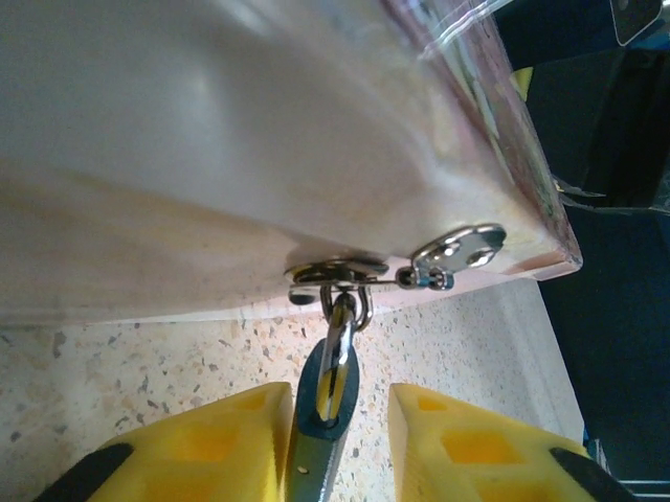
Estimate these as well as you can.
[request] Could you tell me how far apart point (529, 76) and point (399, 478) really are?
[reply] 17.0 centimetres
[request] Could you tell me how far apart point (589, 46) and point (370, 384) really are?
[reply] 69.7 centimetres
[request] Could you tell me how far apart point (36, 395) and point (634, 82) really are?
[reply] 22.8 centimetres
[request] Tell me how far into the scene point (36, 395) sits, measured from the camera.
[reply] 7.6 centimetres
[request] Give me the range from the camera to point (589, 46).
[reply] 62.1 centimetres
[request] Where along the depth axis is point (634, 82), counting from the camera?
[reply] 17.0 centimetres
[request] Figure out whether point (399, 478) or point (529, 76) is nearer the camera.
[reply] Point (399, 478)
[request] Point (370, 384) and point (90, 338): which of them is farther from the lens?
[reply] Point (370, 384)
